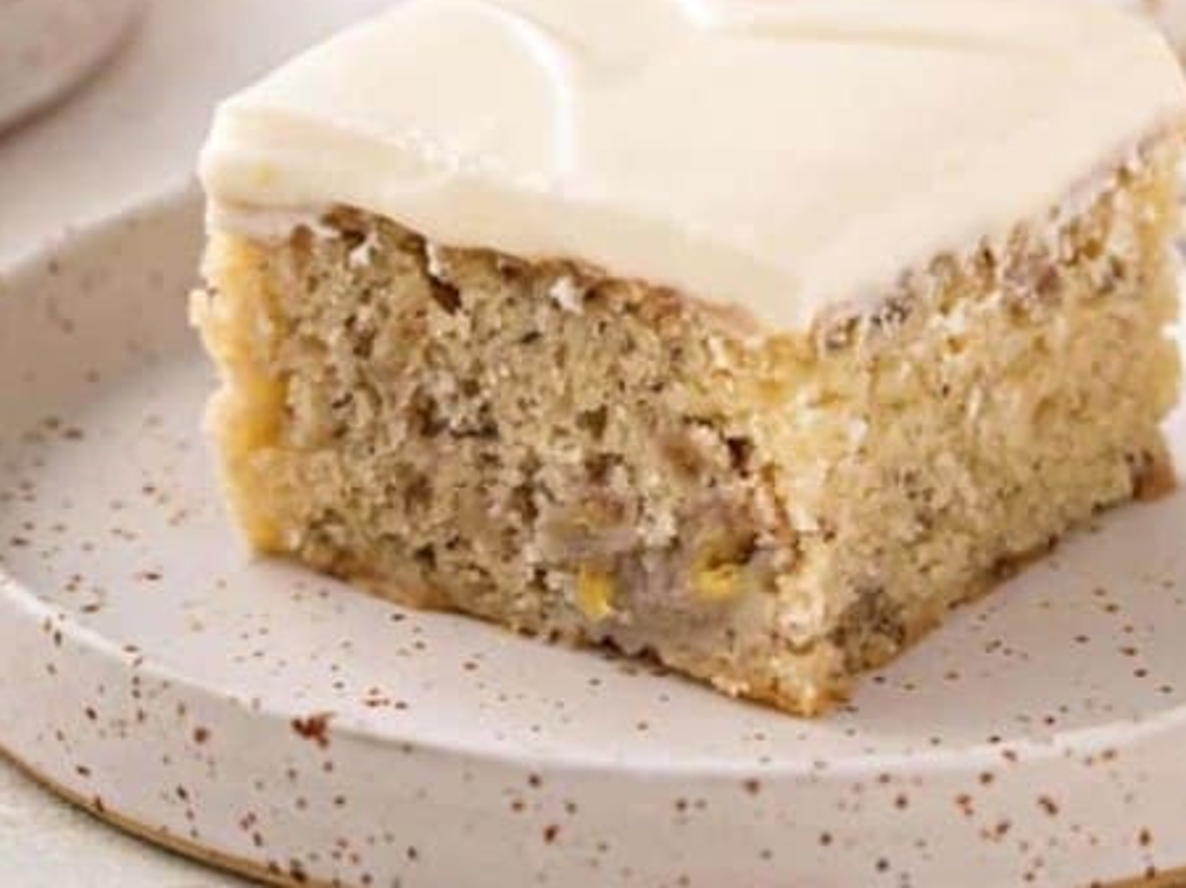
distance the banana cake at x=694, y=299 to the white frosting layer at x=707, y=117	0.8 inches
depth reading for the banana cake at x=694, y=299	21.0 inches
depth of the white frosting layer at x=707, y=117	21.5 inches
